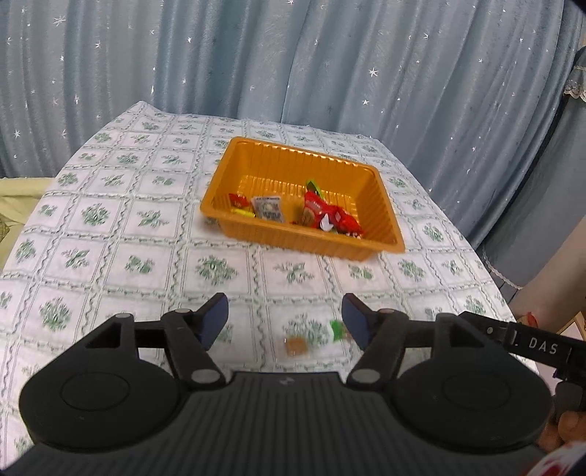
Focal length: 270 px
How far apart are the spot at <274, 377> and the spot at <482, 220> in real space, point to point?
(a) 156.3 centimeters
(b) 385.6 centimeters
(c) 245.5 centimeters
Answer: a
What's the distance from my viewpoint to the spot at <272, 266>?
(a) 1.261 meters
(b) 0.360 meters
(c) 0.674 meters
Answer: b
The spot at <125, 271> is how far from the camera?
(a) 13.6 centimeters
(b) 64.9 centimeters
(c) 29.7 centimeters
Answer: c
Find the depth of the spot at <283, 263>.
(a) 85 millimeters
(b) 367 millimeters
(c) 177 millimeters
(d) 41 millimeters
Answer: b
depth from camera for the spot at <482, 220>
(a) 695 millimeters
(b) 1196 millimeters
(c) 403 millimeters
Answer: b
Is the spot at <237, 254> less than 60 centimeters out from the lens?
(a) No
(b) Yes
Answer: b
